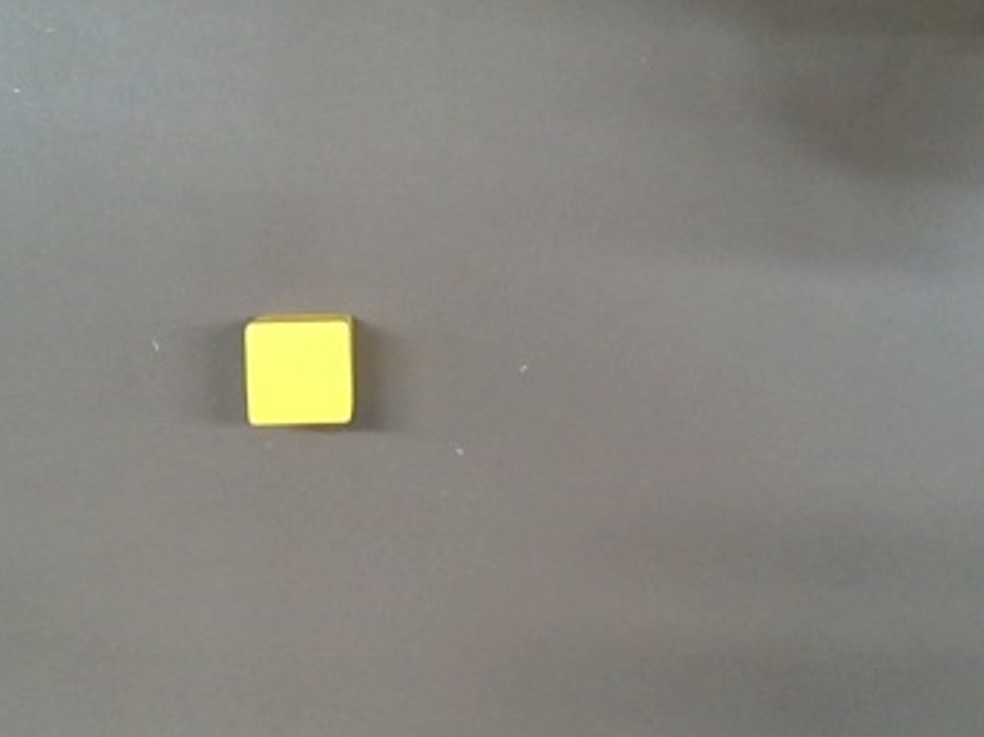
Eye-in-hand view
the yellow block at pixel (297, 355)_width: 2.0 inches
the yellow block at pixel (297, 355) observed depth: 21.0 inches
